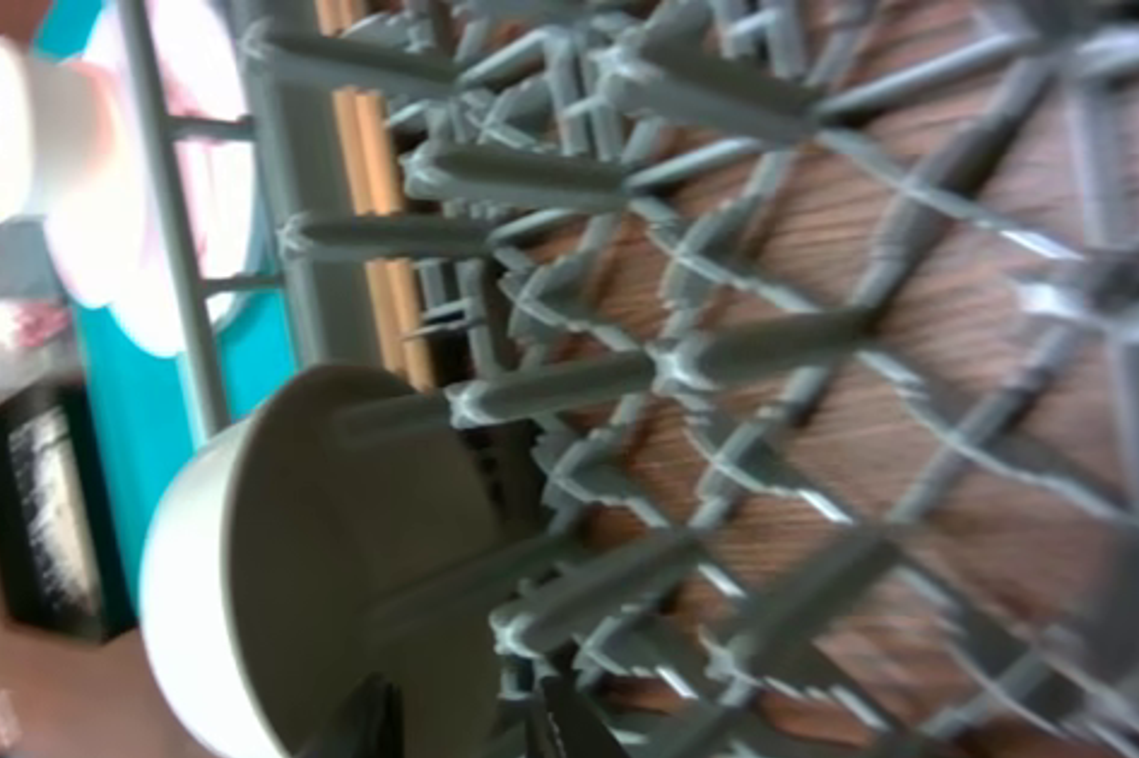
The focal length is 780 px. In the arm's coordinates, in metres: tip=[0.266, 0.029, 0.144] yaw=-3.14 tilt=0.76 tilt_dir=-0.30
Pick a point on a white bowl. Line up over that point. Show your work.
White bowl: at (299, 578)
Spot straight below the gripper: (847, 474)
Error right in the picture ~ -0.086 m
Error up in the picture ~ -0.020 m
Picture right, in the arm's axes = (cos(yaw), sin(yaw)) = (cos(-3.14), sin(-3.14)) = (-1.000, -0.002)
Picture up, in the arm's axes = (-sin(yaw), cos(yaw)) = (0.002, -1.000)
Move = error right * picture right + error up * picture up = -0.086 * (-1.000, -0.002) + (-0.020) * (0.002, -1.000) = (0.086, 0.020) m
New position = tip + move = (0.266, 0.029) + (0.086, 0.020) = (0.352, 0.049) m
Length of the move = sqrt(0.086**2 + 0.020**2) = 0.088 m
Lined up already (within 0.02 m)? 0.088 >= 0.02, so no
